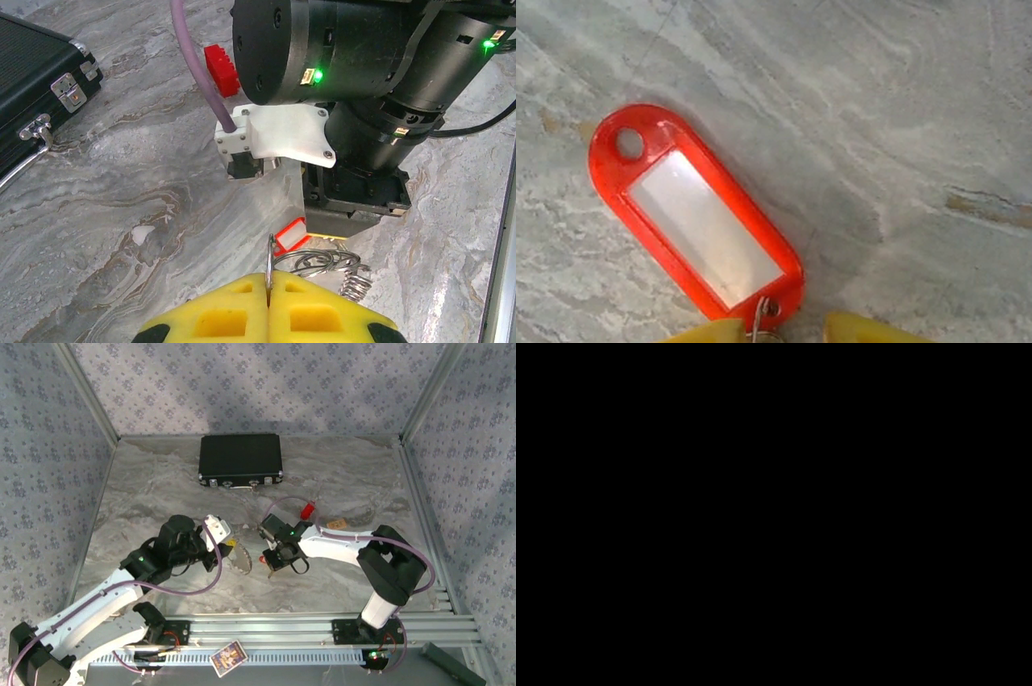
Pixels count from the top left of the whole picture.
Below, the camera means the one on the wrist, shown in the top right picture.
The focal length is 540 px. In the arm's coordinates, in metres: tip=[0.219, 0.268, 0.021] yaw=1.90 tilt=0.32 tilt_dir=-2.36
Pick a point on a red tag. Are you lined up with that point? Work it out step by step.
Red tag: at (695, 209)
Where the gripper would land: (790, 325)
Error right in the image ≈ -0.017 m
Error up in the image ≈ 0.022 m
Image right, in the arm's axes = (cos(yaw), sin(yaw)) = (cos(1.90), sin(1.90)) = (-0.323, 0.946)
Image up, in the arm's axes = (-sin(yaw), cos(yaw)) = (-0.946, -0.323)
Move = error right · image right + error up · image up = -0.017 · (-0.323, 0.946) + 0.022 · (-0.946, -0.323) = (-0.015, -0.023) m
Goal = tip + move = (0.219, 0.268) + (-0.015, -0.023) = (0.204, 0.245) m
Distance to move = √((-0.015)² + (-0.023)²) = 0.027 m
Lined up (within 0.02 m)? 0.027 ≥ 0.02, so no
